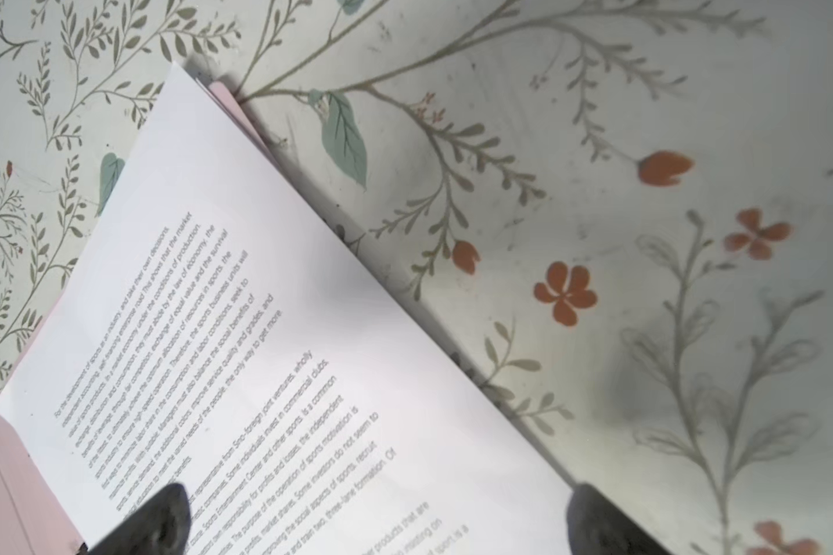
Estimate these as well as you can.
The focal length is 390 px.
Q: Estimate the camera's range to the text near (x=258, y=333). A rough figure will do.
A: 16 cm
Q: L/R offset to the text near (x=258, y=333) from the tips? A rough figure will do.
A: 5 cm left
